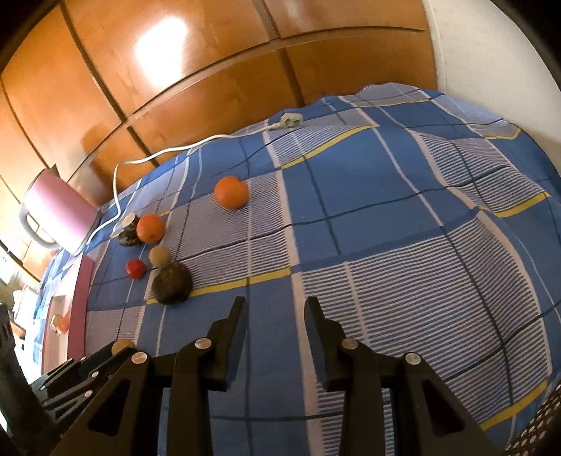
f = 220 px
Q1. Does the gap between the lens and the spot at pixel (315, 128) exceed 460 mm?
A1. no

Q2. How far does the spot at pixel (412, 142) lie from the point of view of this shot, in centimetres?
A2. ~18.1 cm

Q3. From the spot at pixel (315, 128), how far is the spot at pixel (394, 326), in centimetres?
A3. ~24.5 cm

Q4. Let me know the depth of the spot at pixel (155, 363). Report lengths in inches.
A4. ~2.6 in

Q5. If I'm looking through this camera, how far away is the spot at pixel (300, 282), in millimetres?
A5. ~159 mm

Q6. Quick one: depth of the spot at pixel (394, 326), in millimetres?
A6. ~114 mm

